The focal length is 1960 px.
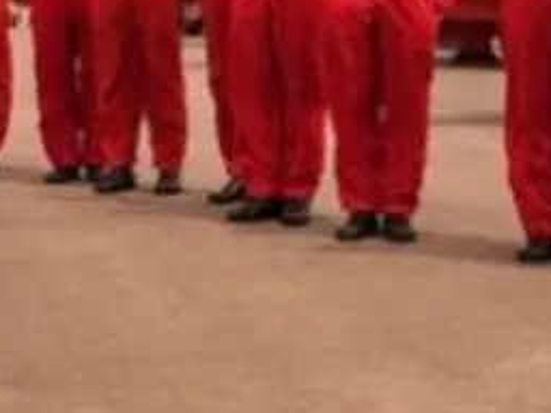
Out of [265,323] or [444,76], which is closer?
[265,323]

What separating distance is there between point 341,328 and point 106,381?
1.10 metres

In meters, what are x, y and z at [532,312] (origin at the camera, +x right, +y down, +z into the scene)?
(0.89, 0.37, 6.82)

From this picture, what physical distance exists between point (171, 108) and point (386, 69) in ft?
7.89

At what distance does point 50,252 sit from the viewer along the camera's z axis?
835cm

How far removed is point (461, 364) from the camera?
5.89 metres

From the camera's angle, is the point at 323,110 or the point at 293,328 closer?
the point at 293,328

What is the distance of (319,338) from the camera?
632 cm

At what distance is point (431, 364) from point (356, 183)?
2.99 metres

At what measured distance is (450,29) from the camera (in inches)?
852

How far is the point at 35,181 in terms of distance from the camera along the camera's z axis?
453 inches

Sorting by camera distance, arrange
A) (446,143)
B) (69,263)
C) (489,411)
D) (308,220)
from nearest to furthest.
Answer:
(489,411)
(69,263)
(308,220)
(446,143)

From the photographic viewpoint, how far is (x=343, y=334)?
21.0ft

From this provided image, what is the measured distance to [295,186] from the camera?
9.51m

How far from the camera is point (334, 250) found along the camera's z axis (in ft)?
27.6

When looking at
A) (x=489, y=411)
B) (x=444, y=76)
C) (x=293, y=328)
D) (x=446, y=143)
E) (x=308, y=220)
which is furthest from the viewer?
(x=444, y=76)

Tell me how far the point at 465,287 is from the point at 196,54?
20.3m

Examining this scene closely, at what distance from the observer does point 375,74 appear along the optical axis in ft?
29.1

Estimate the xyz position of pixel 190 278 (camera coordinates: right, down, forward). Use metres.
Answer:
(-0.33, 0.28, 7.60)

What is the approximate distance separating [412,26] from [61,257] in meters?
1.88

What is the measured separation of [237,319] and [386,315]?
52cm

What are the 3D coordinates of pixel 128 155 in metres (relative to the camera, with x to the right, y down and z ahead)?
(-0.83, -0.29, 11.05)
